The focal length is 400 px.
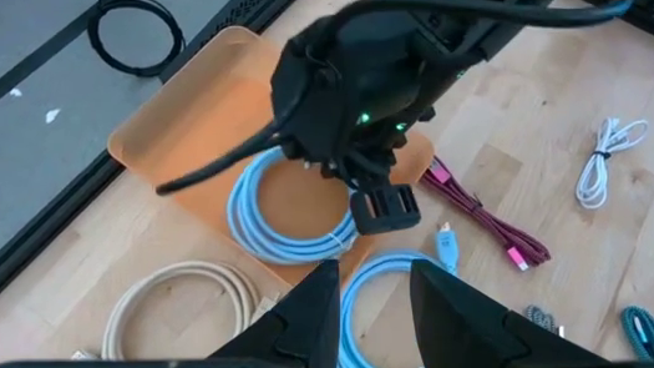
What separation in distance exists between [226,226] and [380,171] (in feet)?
0.57

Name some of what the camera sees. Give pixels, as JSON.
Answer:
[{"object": "coiled blue cable", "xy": [287, 211]}]

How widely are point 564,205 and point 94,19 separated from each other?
146.3cm

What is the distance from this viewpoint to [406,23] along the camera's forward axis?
0.21m

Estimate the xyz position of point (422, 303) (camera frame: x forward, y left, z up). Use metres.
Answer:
(0.091, -0.022, -0.027)

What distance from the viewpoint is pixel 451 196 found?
42.3 centimetres

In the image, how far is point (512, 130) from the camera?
0.47 meters

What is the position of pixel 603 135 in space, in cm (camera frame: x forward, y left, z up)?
(45.6, -31.8, 5.6)

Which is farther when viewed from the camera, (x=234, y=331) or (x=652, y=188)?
(x=652, y=188)

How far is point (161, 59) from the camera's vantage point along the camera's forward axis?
151.4cm

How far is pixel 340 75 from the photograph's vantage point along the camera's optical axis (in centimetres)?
20.2

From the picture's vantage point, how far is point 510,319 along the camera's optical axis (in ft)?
0.23

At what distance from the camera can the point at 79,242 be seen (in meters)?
0.40

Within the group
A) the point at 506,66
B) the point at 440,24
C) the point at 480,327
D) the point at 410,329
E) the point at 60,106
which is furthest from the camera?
the point at 60,106

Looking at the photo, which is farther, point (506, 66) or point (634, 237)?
point (506, 66)

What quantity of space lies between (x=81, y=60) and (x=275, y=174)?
1.47 m

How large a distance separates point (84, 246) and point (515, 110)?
49.6 cm

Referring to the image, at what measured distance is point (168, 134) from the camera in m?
0.45
